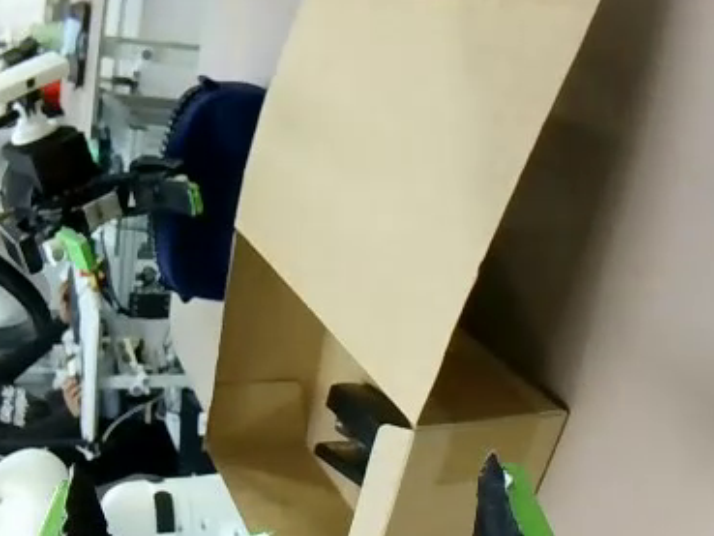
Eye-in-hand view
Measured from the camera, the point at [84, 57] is 1.902m away.
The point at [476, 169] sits 0.264m from the camera.
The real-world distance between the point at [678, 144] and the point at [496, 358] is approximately 0.139m.
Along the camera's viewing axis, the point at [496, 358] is 0.344m out.
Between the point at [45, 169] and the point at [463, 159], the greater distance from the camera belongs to the point at [45, 169].
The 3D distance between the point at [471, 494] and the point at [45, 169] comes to 0.396m.
